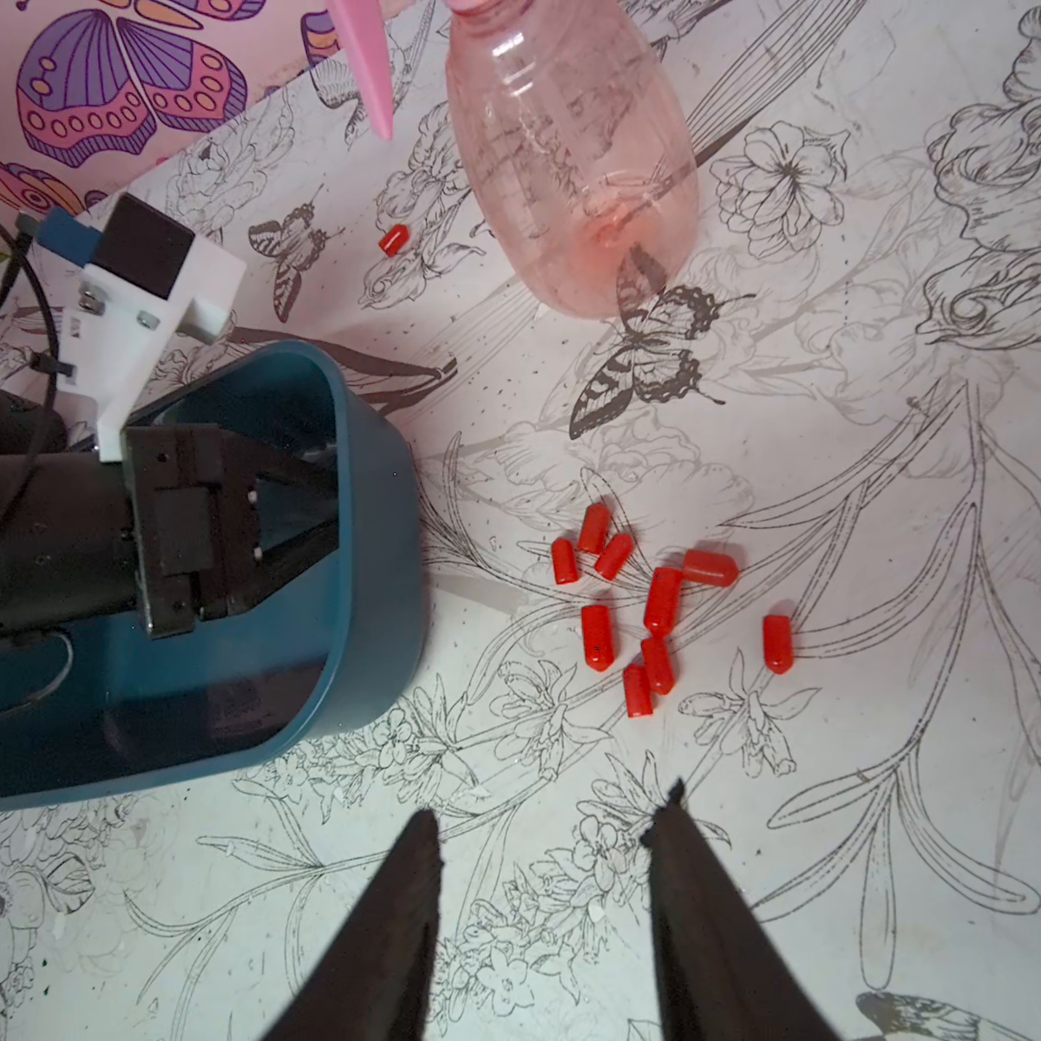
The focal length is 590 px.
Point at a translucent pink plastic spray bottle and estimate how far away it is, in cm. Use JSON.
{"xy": [574, 146], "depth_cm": 19.5}
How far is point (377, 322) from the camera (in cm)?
33.3
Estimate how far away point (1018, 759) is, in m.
0.17
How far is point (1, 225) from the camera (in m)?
0.56
